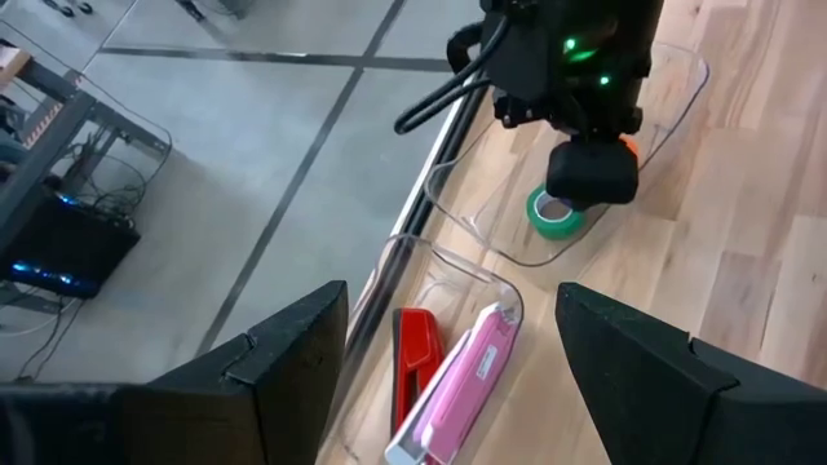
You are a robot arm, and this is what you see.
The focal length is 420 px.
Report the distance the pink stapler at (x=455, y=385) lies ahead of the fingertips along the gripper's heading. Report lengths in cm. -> Ignoring sideways offset, the pink stapler at (x=455, y=385) is ahead of the fingertips along the gripper's pointing direction by 19.5 cm.
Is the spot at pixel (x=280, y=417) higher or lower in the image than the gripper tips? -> In the image, the spot at pixel (x=280, y=417) appears lower than the gripper tips.
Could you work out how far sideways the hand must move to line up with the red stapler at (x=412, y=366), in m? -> The side-to-side move that centers the gripper on the red stapler at (x=412, y=366) is 0.015 m left.
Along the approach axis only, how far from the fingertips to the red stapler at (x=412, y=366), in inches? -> Moving straight along its axis, the tool tip reaches the level of the red stapler at (x=412, y=366) after 10.3 in.
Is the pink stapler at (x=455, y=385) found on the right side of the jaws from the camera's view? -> yes
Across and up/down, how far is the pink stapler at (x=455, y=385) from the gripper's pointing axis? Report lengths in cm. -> In the gripper's frame, pointing the fingers straight at the pink stapler at (x=455, y=385) calls for a shift of 2.3 cm right and 18.7 cm down.
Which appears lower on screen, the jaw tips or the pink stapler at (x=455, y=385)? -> In the image, the pink stapler at (x=455, y=385) appears lower than the jaw tips.
